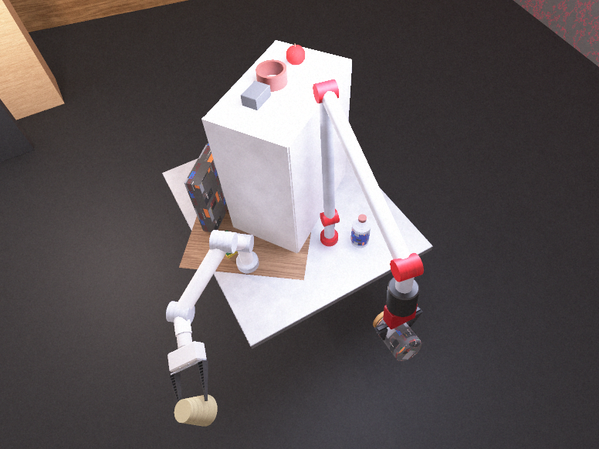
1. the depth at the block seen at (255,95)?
1.24 metres
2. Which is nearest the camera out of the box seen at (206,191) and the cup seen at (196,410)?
the cup
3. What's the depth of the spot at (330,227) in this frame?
1.54 metres
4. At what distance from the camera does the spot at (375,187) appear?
1.01 metres
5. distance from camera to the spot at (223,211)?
1.70 metres
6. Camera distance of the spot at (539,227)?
2.42 metres
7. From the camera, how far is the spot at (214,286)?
2.30 metres
